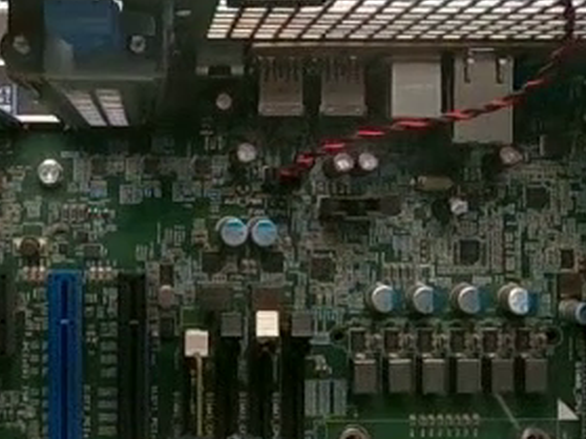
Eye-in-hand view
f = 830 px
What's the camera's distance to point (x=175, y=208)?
10.0 in
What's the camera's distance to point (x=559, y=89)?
10.8 in
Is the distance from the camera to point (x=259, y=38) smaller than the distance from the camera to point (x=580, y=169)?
Yes
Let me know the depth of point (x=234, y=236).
9.8 in
